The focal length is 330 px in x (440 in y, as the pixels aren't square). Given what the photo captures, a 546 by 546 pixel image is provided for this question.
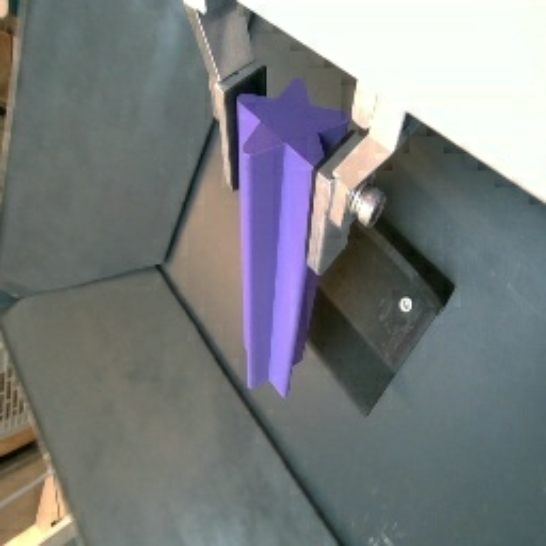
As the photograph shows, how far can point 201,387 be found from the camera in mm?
410

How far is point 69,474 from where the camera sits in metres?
0.38

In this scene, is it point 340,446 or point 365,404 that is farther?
point 340,446

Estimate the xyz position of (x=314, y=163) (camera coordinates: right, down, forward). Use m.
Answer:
(0.016, -0.027, 0.109)

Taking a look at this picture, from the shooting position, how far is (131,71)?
36.7 centimetres

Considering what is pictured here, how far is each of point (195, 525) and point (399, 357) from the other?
0.25 m

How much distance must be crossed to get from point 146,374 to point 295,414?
0.632 ft

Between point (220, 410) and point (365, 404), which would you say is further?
point (220, 410)

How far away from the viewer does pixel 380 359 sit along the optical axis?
1.001ft

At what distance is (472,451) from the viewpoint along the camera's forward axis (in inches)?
10.84

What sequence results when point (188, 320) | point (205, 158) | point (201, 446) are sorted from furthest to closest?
point (188, 320) > point (205, 158) > point (201, 446)

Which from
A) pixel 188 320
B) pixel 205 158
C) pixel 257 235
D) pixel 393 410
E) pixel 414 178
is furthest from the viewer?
pixel 188 320

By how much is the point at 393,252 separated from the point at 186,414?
282 mm

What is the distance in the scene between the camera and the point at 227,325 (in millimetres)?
417

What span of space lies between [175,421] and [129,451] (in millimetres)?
59

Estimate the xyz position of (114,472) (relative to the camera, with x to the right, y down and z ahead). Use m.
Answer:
(-0.176, 0.173, 0.381)

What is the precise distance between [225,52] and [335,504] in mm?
346

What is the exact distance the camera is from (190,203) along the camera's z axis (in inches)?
17.13

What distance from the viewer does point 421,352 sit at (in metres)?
0.29

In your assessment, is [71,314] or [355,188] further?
[71,314]

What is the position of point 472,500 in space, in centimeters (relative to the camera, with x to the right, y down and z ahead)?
(17.3, 14.4, 27.8)

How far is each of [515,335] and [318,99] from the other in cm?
22.8

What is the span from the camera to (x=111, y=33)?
13.87 inches
